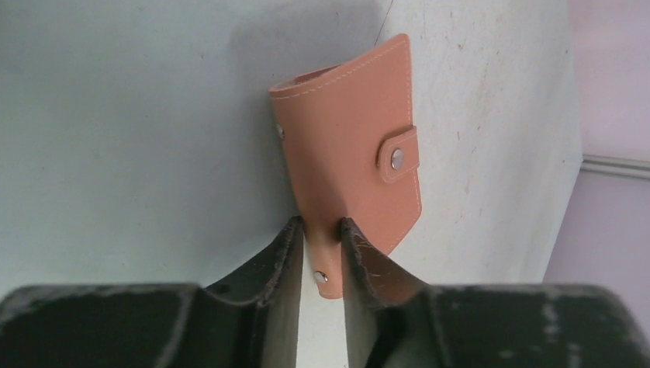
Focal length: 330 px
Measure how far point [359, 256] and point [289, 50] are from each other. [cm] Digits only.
8.5
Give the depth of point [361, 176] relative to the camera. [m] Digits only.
0.144
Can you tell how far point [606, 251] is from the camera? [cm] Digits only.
64.5
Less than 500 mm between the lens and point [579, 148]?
No
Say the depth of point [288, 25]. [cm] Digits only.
12.9
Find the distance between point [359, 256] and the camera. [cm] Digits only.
9.7
